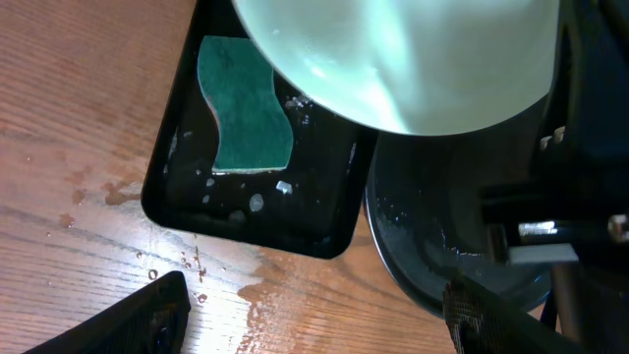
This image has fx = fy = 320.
Teleop check — nudging the hand 30 centimetres forward, would it still be short of the small rectangular black tray seen at <302, 224>? -> No.
what's the in-plane offset to the sponge seen at <234, 72> from the tool tip's line
Roughly is fine. -> 7 centimetres left / 3 centimetres up.
Is the small rectangular black tray seen at <302, 224> left or right of the robot hand? -> Left.
With 30 centimetres more along my pointing direction, would I still be short of the sponge seen at <234, 72>? -> No.
